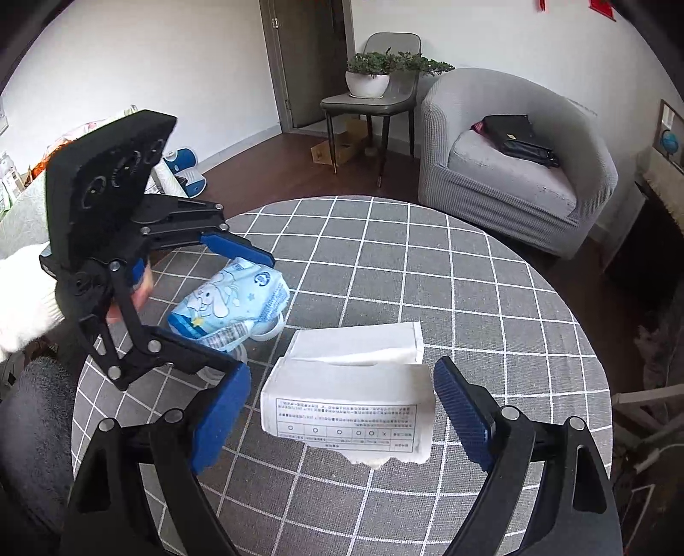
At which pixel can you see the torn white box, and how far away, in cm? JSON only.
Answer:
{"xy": [351, 398], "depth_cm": 10.2}

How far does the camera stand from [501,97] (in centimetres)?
76.8

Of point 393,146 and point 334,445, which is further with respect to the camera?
point 393,146

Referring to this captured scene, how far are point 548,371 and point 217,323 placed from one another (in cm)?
22.8

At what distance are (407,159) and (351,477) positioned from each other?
5.400ft

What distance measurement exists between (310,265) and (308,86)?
2.466m

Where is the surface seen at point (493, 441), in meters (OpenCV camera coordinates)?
(0.047, 0.047, 0.061)

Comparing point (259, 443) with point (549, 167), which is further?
point (549, 167)

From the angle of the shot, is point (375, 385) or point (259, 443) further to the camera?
point (259, 443)

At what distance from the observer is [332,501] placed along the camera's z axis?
110 millimetres

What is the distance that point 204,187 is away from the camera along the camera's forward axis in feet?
4.873

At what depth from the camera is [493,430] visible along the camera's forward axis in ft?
0.208

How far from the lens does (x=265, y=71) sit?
60.59 inches

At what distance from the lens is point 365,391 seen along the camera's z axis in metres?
0.105

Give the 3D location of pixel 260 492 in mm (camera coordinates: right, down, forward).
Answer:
(-47, 118, 114)

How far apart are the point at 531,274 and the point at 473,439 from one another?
193 mm

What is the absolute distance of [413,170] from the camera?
1.344 metres

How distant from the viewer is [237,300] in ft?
0.493
